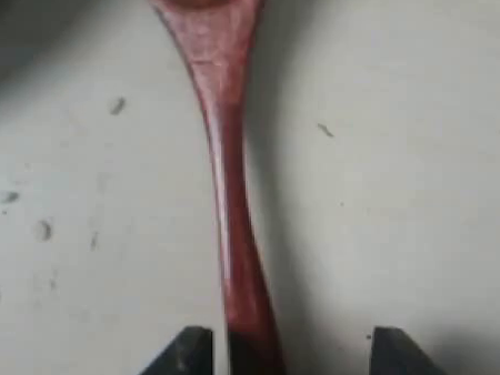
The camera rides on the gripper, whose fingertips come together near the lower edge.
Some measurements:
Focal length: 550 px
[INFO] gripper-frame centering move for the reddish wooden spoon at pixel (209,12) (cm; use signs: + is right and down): [-2.0, -7.2]
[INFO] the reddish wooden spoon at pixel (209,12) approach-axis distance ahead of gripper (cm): 3.4
